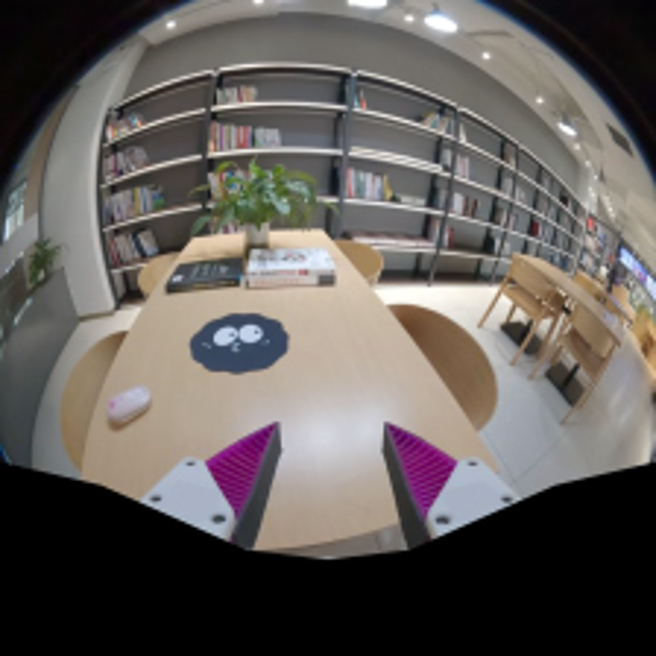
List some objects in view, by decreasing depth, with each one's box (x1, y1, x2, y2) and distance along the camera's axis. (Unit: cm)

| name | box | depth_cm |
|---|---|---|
| wooden chair | [477, 255, 565, 366] | 181.8 |
| white book | [138, 228, 158, 258] | 181.2 |
| wooden chair | [334, 240, 384, 287] | 115.3 |
| wooden chair | [138, 252, 179, 296] | 91.5 |
| white book | [246, 249, 337, 278] | 76.7 |
| green potted plant | [190, 158, 337, 252] | 76.1 |
| black book | [167, 258, 243, 293] | 72.7 |
| white book | [246, 275, 337, 290] | 72.5 |
| wooden chair | [390, 305, 498, 430] | 64.1 |
| black mouse pad | [190, 313, 290, 375] | 51.7 |
| pink computer mouse | [108, 387, 152, 425] | 32.9 |

